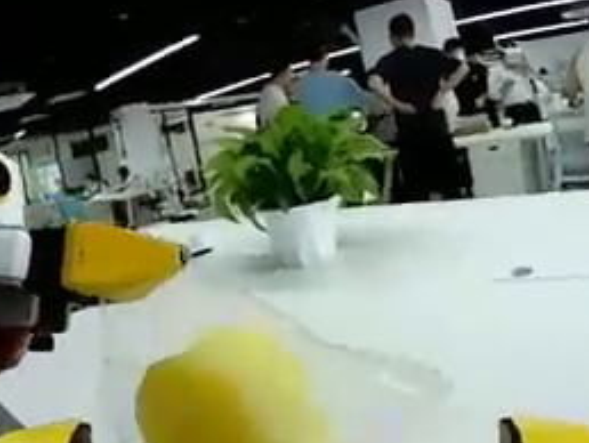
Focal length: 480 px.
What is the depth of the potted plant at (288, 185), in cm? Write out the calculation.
Actual span ≈ 27.9 cm
Edges: (258, 224), (344, 115)
Span in pixels = √((344 - 258)² + (224 - 115)²) = 139 px
Distance from the camera = focal length · actual span / span in pixels = 480 · 27.9 / 139 = 96.3 cm
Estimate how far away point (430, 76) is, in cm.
286.8
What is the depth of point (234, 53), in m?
5.326
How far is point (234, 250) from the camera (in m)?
1.276
